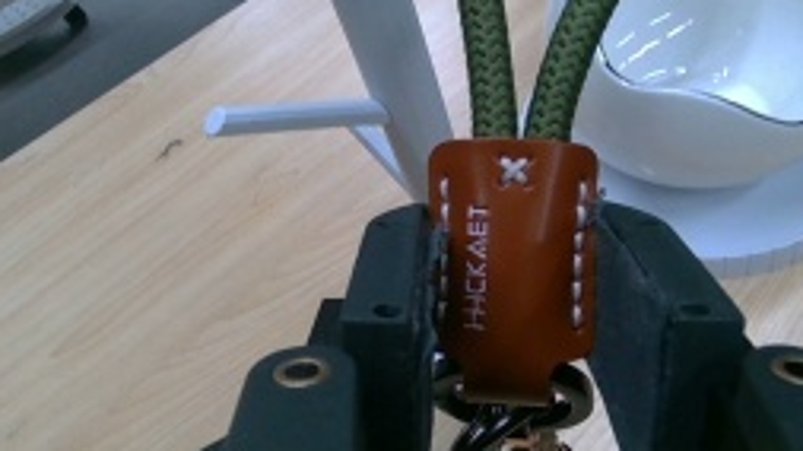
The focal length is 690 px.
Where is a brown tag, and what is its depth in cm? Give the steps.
Pixel: (512, 195)
Edges: (512, 141), (512, 401)
Apparent span = 401 - 141 = 260 px
Actual span ≈ 3.5 cm
Distance = focal length · actual span / apparent span = 690 · 3.5 / 260 = 9.3 cm
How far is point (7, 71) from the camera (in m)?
2.057
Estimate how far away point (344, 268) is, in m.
0.338
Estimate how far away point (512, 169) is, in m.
0.091
